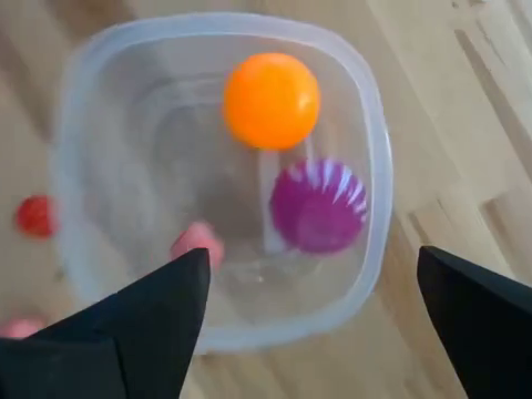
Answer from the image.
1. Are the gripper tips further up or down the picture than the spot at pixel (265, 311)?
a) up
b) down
a
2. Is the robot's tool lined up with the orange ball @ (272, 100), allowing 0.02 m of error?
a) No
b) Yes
a
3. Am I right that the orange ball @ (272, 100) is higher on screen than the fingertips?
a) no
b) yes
b
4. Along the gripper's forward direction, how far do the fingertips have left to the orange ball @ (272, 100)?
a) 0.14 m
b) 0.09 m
b
